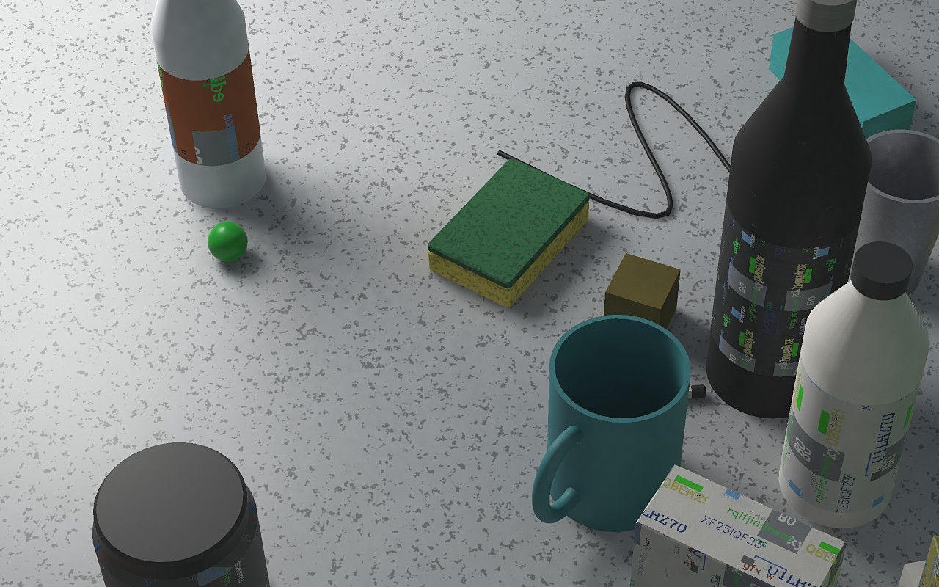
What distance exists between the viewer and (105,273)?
3.974 feet

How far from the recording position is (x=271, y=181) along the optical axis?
1.27 m

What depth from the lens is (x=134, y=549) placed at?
942 millimetres

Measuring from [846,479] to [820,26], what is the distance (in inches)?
10.39

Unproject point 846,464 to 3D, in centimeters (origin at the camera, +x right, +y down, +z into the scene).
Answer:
(21.0, 9.5, 102.0)

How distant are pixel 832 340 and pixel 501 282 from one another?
0.26 metres

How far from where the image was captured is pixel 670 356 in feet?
3.41

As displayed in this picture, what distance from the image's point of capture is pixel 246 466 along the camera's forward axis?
1102 millimetres

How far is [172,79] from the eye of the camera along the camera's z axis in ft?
3.85

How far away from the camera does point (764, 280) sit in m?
1.03

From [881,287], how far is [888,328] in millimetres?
28

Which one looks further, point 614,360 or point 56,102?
point 56,102

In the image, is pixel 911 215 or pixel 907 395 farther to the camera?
pixel 911 215

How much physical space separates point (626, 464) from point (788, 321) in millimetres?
130

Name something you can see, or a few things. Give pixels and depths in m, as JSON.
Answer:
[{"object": "mug", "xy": [607, 448], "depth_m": 1.008}, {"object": "sponge", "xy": [508, 232], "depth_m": 1.196}]

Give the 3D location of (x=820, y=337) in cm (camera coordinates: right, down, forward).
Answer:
(18.8, 2.3, 97.7)

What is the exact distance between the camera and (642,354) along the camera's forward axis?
1.06 m

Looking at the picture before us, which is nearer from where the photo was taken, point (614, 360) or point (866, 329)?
point (866, 329)
